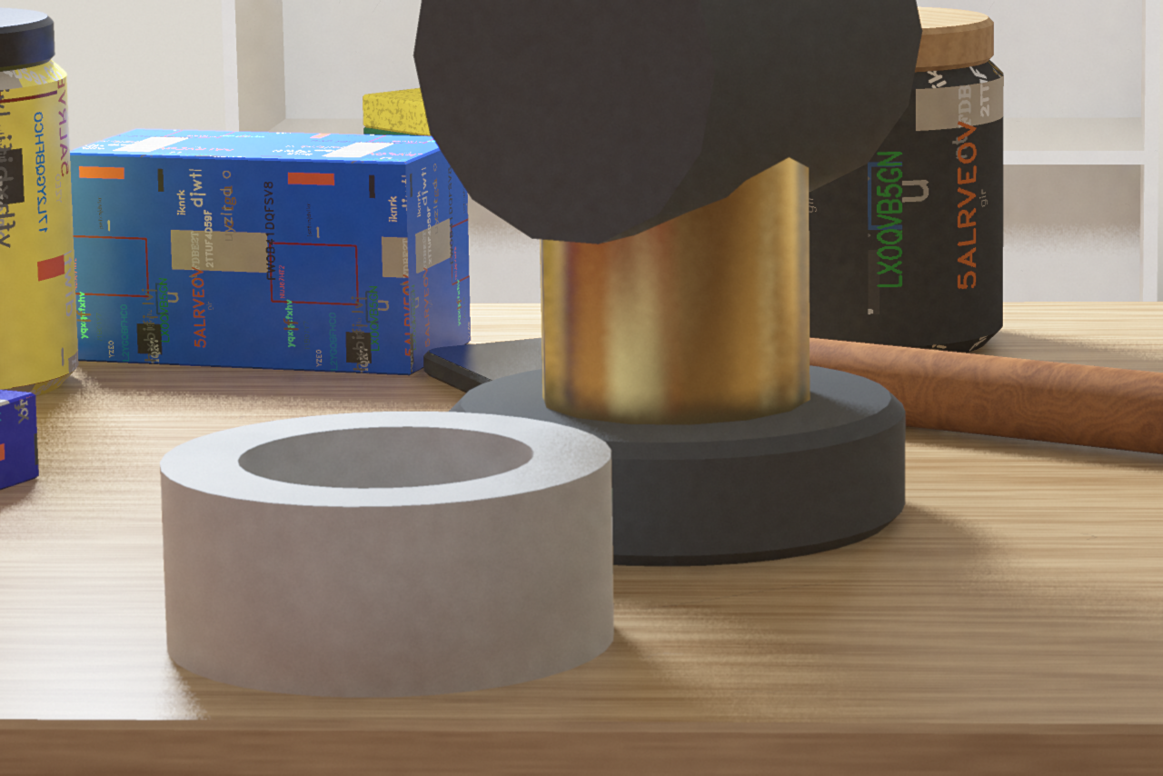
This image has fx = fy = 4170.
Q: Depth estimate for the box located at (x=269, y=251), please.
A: 1.43 m
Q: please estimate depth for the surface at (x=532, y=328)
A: 1.51 m
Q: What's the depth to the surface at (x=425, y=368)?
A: 1.42 m
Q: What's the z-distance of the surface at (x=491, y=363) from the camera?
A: 1.40 m
